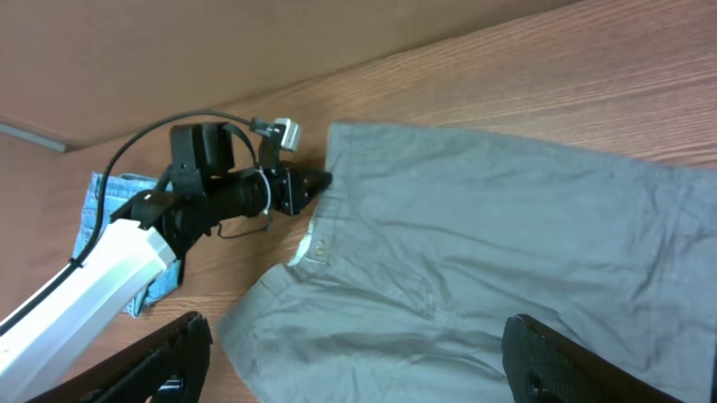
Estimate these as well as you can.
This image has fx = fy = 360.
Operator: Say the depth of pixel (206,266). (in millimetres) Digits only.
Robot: 633
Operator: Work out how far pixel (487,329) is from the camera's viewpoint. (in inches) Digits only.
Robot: 17.5
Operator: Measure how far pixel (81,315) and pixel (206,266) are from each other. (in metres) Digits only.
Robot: 0.333
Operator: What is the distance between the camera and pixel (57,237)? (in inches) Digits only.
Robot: 32.2
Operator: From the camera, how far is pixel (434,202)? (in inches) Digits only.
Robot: 20.4
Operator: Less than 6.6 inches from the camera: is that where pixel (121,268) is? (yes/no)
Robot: no
